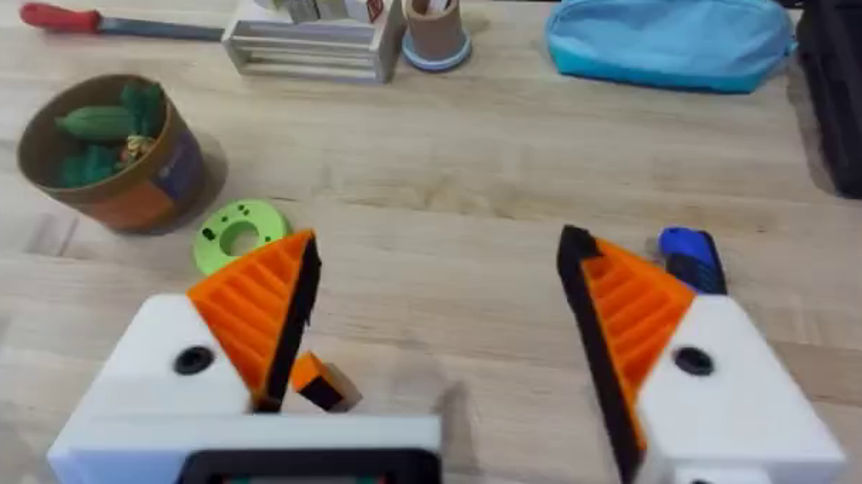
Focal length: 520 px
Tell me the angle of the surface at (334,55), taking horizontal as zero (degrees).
Approximately 76 deg
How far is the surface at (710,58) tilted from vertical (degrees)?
Approximately 28 deg
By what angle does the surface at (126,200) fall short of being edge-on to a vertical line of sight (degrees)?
Approximately 5 deg
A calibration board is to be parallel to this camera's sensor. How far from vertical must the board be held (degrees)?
Approximately 63 deg
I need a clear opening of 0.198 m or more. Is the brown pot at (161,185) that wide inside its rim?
No
